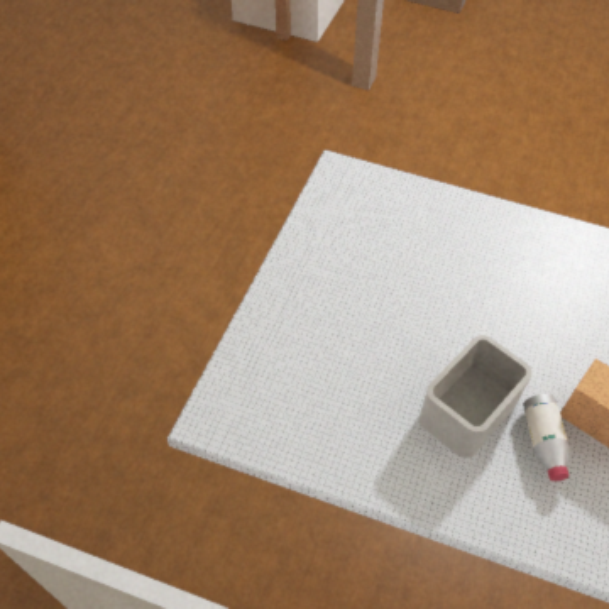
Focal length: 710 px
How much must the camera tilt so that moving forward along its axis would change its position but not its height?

About 54 deg.

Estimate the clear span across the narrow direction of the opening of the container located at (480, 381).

About 0.091 m.

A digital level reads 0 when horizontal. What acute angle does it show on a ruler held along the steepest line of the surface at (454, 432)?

About 90 deg.

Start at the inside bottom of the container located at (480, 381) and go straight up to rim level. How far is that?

About 0.085 m.

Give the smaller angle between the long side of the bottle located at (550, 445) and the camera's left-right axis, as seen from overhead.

About 87 deg.

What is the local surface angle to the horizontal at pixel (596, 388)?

About 1 deg.

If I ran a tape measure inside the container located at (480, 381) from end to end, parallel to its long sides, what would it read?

About 0.138 m.

